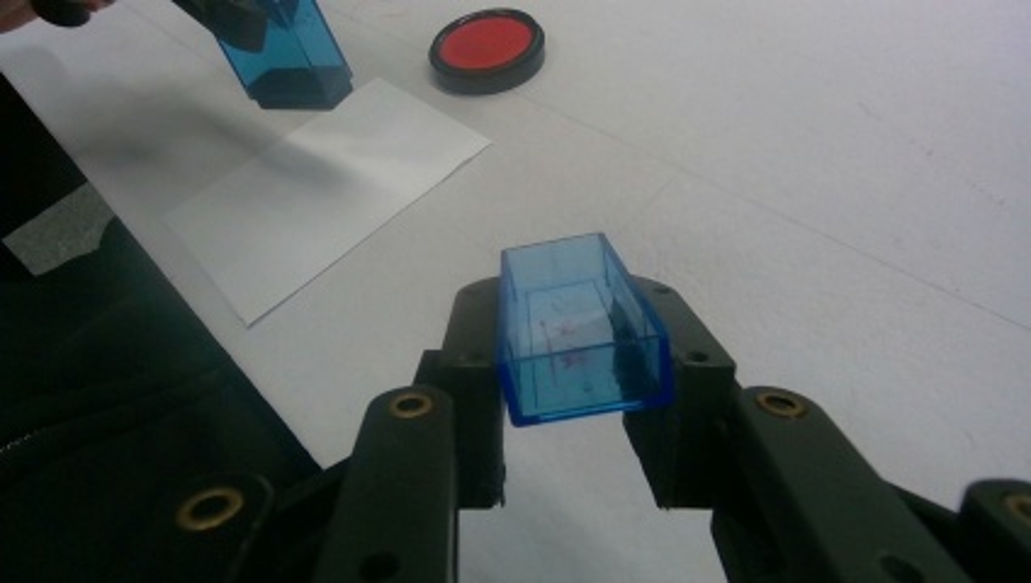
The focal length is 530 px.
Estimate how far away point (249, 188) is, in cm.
28.5
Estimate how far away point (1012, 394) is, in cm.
17.2
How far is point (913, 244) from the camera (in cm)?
20.9
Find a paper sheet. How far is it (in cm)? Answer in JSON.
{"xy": [297, 205], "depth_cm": 27.2}
